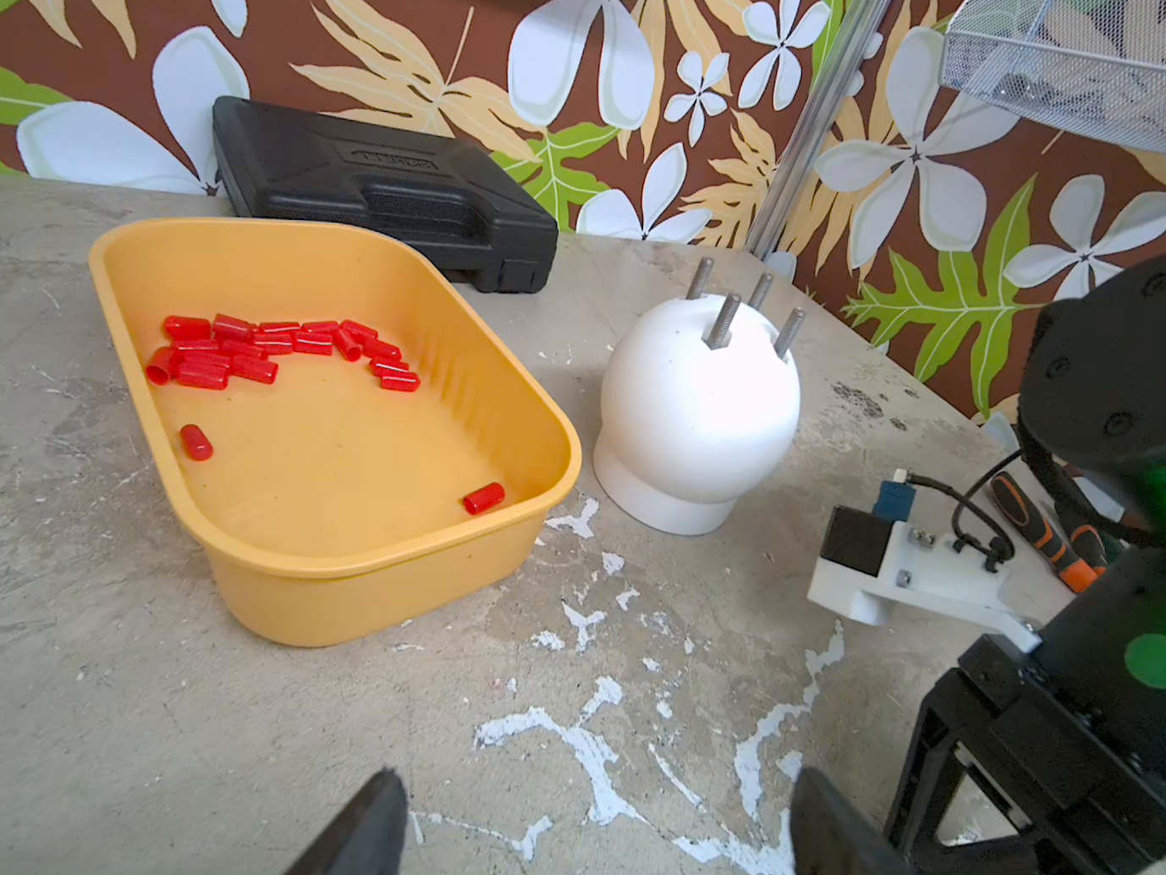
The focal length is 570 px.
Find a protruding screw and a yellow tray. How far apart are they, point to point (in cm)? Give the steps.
Protruding screw: at (730, 305), depth ≈ 28.5 cm
Yellow tray: at (330, 524), depth ≈ 27.3 cm
Offset in the image plane ≈ 22.0 cm
Depth offset = 28.5 − 27.3 = 1.2 cm
Straight-line distance = √(offset in the image plane² + depth offset²) = √(22.0² + 1.2²) = 22.0 cm
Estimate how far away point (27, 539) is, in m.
0.227
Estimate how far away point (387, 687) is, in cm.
23.1
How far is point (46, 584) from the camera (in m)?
0.217
